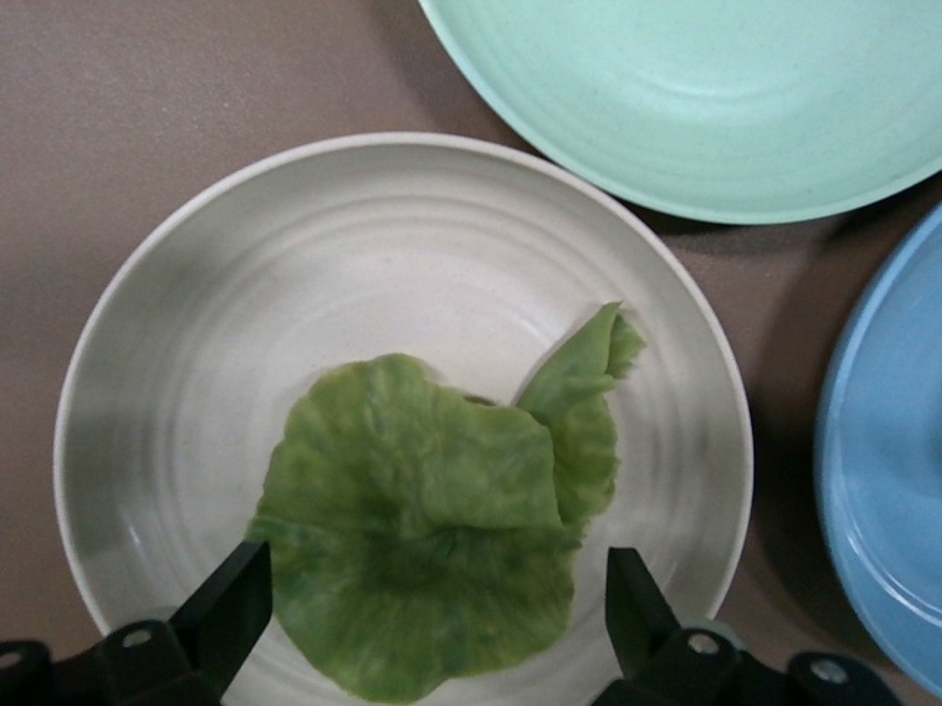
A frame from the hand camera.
| end effector approach distance the blue plate located at [880, 405] (centimeters) | 2.7 |
| sideways and up-down end effector shift to the blue plate located at [880, 405] (centimeters) | 14.4 to the right / 4.5 up |
